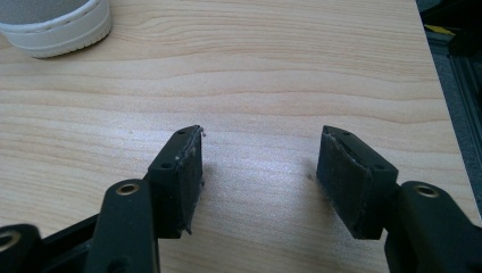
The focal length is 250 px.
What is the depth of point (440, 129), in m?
0.12
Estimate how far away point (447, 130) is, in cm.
12.2
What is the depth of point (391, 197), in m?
0.07
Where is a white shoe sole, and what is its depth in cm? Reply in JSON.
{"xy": [50, 38], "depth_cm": 13.0}
